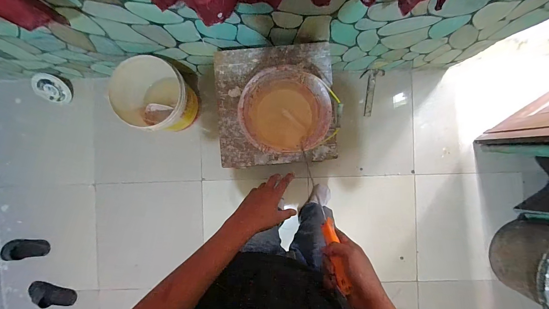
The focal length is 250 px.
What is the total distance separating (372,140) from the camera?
54.48 inches

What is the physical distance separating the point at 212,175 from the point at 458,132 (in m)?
1.405

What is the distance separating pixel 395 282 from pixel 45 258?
1997 millimetres

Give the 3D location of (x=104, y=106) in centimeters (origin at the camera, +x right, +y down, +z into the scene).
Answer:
(-97.3, -27.3, 140.4)

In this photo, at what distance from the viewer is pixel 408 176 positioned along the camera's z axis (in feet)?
4.528

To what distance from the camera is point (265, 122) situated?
90.7cm

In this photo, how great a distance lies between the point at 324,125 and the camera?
75.7 centimetres

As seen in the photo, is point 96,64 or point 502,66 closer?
point 96,64

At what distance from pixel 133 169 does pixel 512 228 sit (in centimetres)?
214.2

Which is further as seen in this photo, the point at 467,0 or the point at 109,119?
the point at 109,119

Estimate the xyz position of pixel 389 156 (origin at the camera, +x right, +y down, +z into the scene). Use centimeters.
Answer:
(64.8, 1.2, 138.6)

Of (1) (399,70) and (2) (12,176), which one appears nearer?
(1) (399,70)

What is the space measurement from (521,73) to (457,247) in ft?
3.390

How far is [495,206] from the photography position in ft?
4.687

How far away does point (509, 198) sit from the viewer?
1374mm

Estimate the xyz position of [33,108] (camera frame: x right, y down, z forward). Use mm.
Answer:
(-1405, -269, 1435)

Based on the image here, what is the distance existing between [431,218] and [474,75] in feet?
2.744

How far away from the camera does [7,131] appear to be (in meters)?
1.449

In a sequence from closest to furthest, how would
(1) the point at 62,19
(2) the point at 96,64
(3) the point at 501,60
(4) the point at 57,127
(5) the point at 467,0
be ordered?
(1) the point at 62,19 → (5) the point at 467,0 → (2) the point at 96,64 → (3) the point at 501,60 → (4) the point at 57,127

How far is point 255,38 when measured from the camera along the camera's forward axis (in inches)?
39.04

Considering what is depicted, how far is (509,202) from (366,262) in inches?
59.55

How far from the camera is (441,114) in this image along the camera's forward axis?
1.385 meters

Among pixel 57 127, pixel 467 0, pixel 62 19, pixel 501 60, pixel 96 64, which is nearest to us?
pixel 62 19
